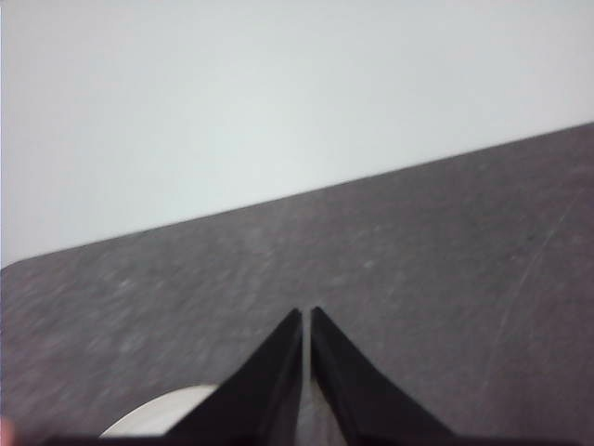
(1) Depth of the white plate at <162, 413> from the viewer? A rough figure will do.
Solution: 16 in from the camera.
(2) Measure how far the white plate at <162, 413> and the spot at <497, 381> are from each other. A rough figure will do.
Solution: Looks like 12 in.
(3) Estimate the distance that separates the spot at <442, 215> and the spot at <219, 333>. A rough figure will do.
Solution: Around 13 in.
(4) Is the spot at <411, 144> farther from the camera than the spot at <442, 215>?
Solution: yes
(5) What distance is the spot at <497, 381> from the camera at? A rough figure will do.
Solution: The spot at <497, 381> sits about 13 in away.
(6) What's the depth to the spot at <215, 320>? A rough figure will do.
Solution: I'd estimate 21 in.
